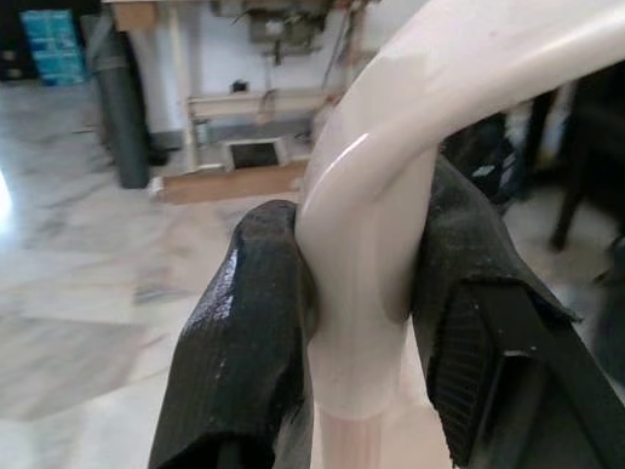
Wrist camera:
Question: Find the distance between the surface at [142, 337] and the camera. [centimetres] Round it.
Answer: 116 centimetres

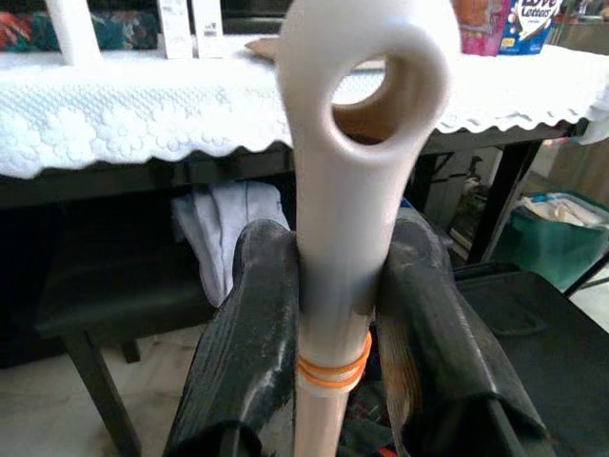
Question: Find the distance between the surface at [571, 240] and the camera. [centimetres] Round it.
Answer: 115 centimetres

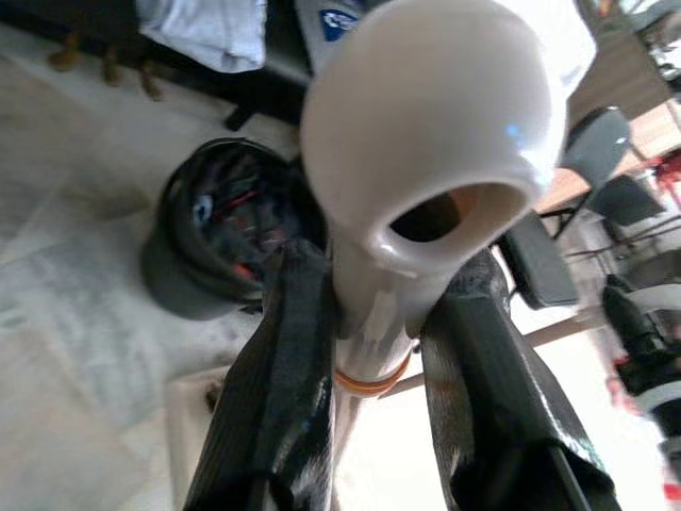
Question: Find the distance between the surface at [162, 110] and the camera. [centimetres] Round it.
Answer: 99 centimetres

